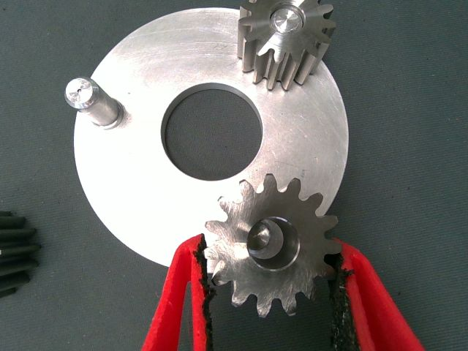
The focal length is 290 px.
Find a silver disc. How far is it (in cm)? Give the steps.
Pixel: (151, 205)
Endpoints: (78, 170), (335, 84)
Span in the image = √((335 - 78)² + (170 - 84)²) = 271 px
Physical span ≈ 13.5 cm
Distance = focal length × physical span / span in the image = 290 × 13.5 / 271 = 14.4 cm
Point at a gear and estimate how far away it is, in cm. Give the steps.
Pixel: (270, 248)
Endpoints: (231, 280), (322, 196)
Span in the image = √((322 - 231)² + (280 - 196)²) = 124 px
Physical span ≈ 3.6 cm
Distance = focal length × physical span / span in the image = 290 × 3.6 / 124 = 8.4 cm
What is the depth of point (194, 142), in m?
0.146
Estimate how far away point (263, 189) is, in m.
0.084
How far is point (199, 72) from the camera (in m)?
0.145
